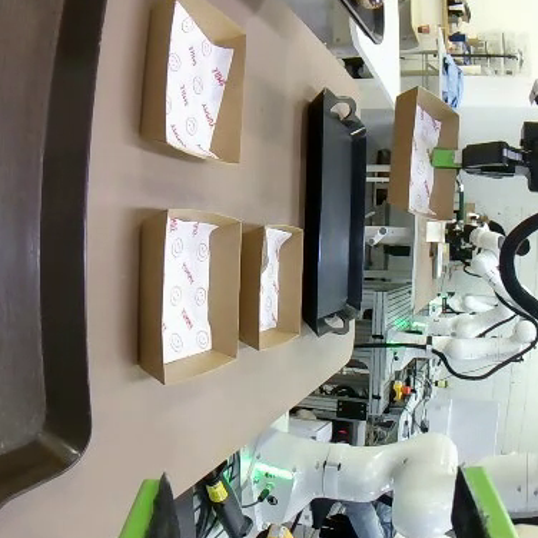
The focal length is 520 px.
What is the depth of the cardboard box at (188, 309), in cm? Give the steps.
Real span ≈ 15.5 cm
Edges: (187, 379), (191, 211)
Span in pixels = √((191 − 187)² + (379 − 211)²) = 168 px
Distance from the camera = focal length × real span / span in pixels = 520 × 15.5 / 168 = 48.0 cm
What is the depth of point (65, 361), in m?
0.315
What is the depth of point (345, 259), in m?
0.983
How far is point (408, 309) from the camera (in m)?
2.881
